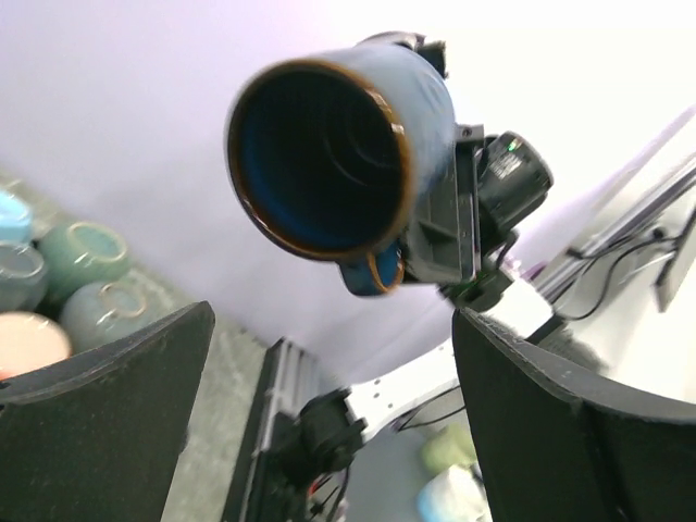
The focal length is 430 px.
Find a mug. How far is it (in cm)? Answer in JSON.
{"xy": [23, 266], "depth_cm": 41.0}
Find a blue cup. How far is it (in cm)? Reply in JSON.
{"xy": [342, 135], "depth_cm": 17.2}
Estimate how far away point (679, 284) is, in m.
0.720
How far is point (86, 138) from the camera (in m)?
0.686
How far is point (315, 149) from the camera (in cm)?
16.8
